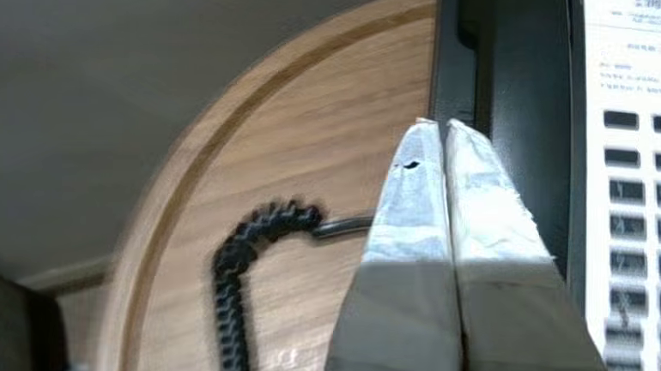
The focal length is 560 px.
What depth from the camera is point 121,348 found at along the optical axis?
0.878ft

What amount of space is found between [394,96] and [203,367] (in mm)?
174

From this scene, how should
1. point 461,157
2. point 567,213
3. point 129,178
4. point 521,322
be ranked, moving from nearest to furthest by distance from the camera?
point 521,322 → point 461,157 → point 567,213 → point 129,178

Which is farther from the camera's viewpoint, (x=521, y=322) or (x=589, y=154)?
(x=589, y=154)

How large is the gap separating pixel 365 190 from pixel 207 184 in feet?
0.282

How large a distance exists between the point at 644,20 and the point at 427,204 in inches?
8.79

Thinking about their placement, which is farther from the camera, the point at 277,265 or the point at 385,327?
the point at 277,265

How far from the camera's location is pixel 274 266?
0.946ft

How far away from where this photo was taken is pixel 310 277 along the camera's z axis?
28.5cm

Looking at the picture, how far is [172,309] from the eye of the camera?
0.943 feet

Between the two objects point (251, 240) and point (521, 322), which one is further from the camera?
point (251, 240)

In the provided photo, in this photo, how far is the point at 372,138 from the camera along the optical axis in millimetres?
311

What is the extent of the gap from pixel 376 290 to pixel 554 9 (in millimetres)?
202

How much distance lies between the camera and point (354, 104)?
1.052 ft

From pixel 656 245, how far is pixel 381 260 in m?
0.198

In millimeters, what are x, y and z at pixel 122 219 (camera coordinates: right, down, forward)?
(-270, 45, 762)

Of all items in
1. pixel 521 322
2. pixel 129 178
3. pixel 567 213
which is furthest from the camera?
pixel 129 178

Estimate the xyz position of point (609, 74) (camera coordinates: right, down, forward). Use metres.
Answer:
(0.132, -0.053, 0.252)

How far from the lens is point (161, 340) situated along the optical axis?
11.12 inches

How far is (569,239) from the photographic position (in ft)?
0.782

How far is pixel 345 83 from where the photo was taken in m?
0.327

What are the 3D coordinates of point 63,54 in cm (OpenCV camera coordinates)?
(-20.6, -10.2, 45.2)

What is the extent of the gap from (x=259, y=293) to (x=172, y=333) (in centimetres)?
4.6
